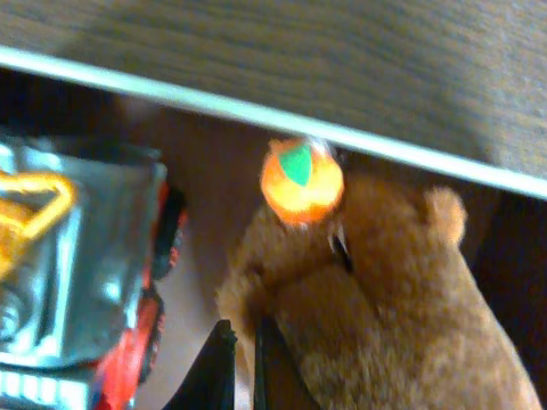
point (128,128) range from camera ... 14cm
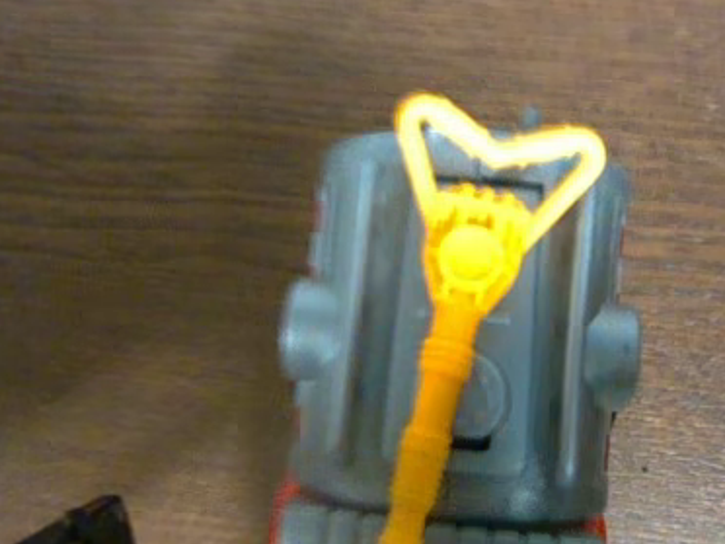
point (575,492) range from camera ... 7cm
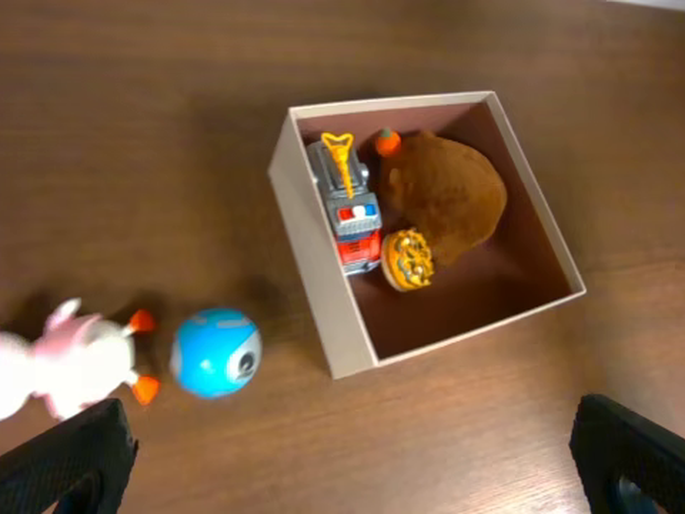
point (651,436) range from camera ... 7cm
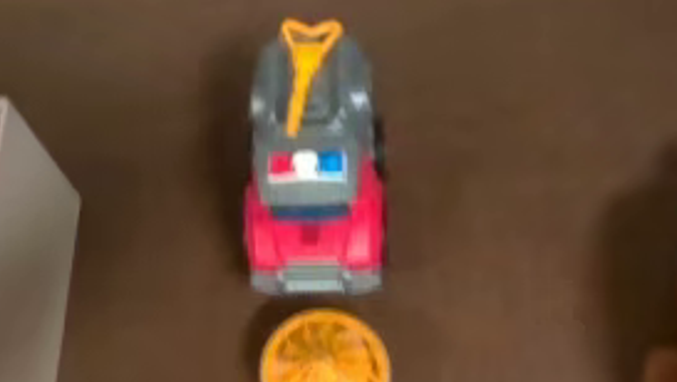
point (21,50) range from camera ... 44cm
